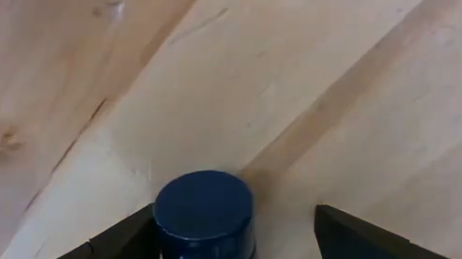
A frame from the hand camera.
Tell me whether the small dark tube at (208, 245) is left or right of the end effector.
Left.
